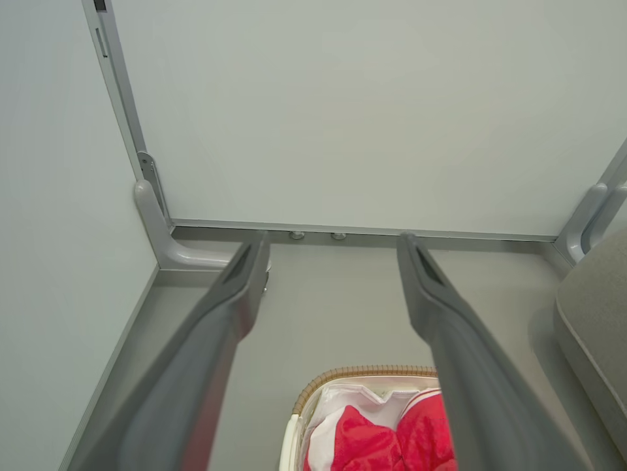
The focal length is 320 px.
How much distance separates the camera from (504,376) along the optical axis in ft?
0.198

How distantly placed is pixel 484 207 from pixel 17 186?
774 millimetres

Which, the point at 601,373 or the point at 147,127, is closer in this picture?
the point at 601,373

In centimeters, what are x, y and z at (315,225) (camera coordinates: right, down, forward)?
(0.6, -2.3, 72.1)

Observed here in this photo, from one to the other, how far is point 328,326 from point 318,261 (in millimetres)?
172

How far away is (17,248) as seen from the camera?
0.292 meters

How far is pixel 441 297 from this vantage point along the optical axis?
0.260ft

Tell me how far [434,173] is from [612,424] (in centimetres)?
49.4

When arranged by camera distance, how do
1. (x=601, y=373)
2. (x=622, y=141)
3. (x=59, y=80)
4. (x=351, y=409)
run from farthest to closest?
(x=622, y=141) > (x=601, y=373) > (x=351, y=409) > (x=59, y=80)

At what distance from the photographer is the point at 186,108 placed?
543 millimetres

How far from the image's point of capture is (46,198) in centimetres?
32.3

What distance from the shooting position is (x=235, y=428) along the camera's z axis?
48.3cm

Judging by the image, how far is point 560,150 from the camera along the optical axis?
60.8 centimetres

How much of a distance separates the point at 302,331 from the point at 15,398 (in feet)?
1.339

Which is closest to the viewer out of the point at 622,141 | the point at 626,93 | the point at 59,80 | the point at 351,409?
the point at 59,80

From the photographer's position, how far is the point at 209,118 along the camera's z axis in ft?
1.824

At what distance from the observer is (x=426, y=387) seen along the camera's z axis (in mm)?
418

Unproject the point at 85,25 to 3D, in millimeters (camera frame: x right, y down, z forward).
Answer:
(-260, -239, 351)

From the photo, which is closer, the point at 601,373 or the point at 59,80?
the point at 59,80

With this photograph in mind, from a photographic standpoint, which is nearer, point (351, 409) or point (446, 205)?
point (351, 409)

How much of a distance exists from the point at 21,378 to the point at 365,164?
57.3 centimetres

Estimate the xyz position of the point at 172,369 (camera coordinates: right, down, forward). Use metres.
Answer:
(-0.028, 0.027, 0.065)

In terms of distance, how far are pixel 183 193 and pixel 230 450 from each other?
0.465 meters
